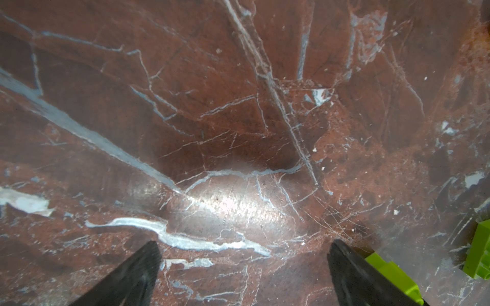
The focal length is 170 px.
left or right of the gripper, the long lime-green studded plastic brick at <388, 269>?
For alignment with the long lime-green studded plastic brick at <388, 269>, the direction of travel is right.
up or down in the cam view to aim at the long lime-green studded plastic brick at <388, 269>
Seen from the hand camera, aiming at the long lime-green studded plastic brick at <388, 269> calls for a shift down.
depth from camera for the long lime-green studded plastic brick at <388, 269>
The camera depth at the long lime-green studded plastic brick at <388, 269> is 0.134 m.
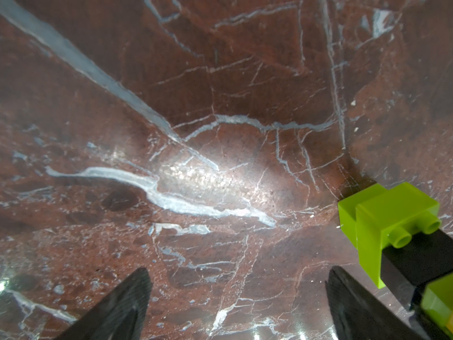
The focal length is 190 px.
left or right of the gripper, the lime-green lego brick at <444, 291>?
For alignment with the lime-green lego brick at <444, 291>, the direction of travel is right.
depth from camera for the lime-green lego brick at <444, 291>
The camera depth at the lime-green lego brick at <444, 291> is 0.080 m.
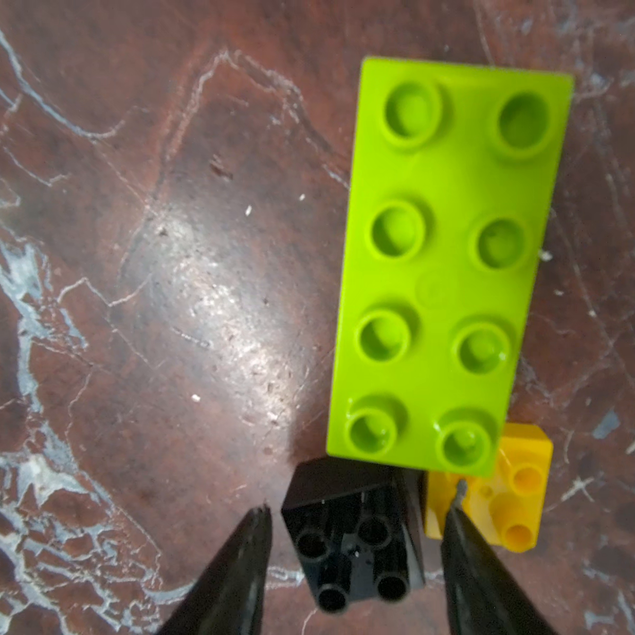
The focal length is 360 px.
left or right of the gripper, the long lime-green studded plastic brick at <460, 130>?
For alignment with the long lime-green studded plastic brick at <460, 130>, the direction of travel is right.
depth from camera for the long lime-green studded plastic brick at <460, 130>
The camera depth at the long lime-green studded plastic brick at <460, 130> is 0.054 m.
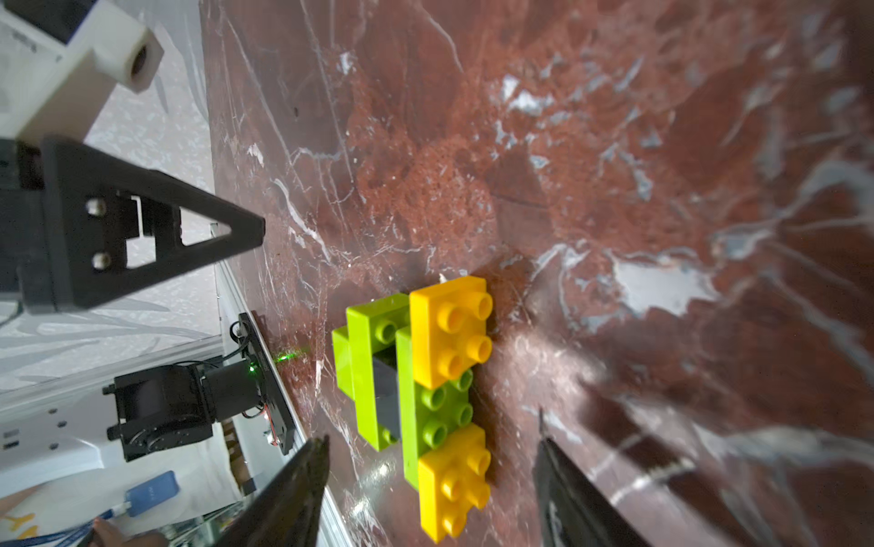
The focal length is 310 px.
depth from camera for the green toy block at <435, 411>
The camera depth at the green toy block at <435, 411> is 0.122 m.
